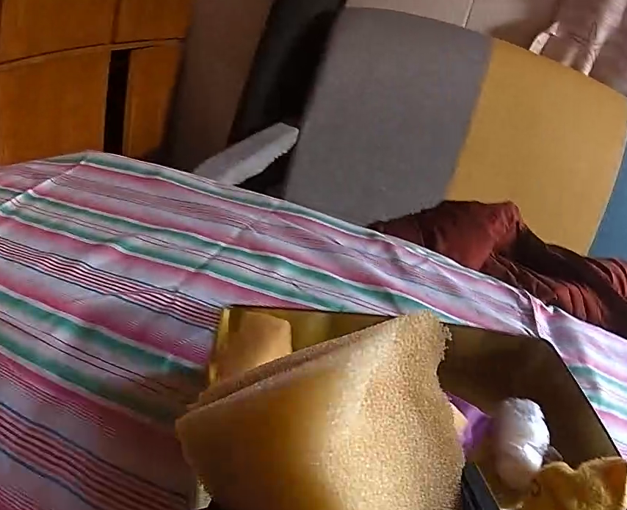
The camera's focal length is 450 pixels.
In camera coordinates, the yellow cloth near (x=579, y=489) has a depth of 209 mm.
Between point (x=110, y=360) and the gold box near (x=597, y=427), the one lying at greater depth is point (x=110, y=360).
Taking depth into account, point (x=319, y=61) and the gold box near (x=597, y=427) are 1013 mm apart.
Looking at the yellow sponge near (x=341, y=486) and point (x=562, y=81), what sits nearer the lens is the yellow sponge near (x=341, y=486).
